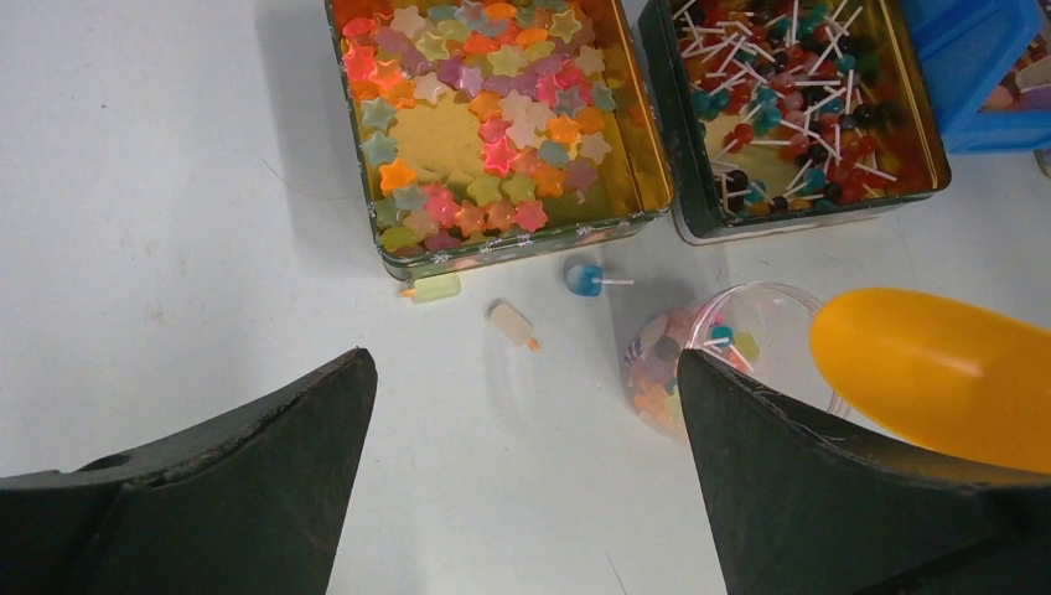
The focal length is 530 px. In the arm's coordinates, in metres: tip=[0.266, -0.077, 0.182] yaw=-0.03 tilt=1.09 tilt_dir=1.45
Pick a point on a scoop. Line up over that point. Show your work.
Scoop: pixel (942, 372)
Spot straight below the gripper: (476, 385)
Gap right in the image ≈ 0.172 m
Gap up in the image ≈ -0.001 m
Image right, in the arm's axes = (cos(yaw), sin(yaw)) = (cos(-0.03), sin(-0.03)) = (1.000, -0.030)
Image up, in the arm's axes = (-sin(yaw), cos(yaw)) = (0.030, 1.000)
Move = gap right · image right + gap up · image up = 0.172 · (1.000, -0.030) + (-0.001) · (0.030, 1.000) = (0.172, -0.006) m
Target = tip + move = (0.266, -0.077) + (0.172, -0.006) = (0.438, -0.083) m
Distance to move = √(0.172² + (-0.006)²) = 0.172 m
Lined up to begin with (within 0.02 m)? 0.172 ≥ 0.02, so no
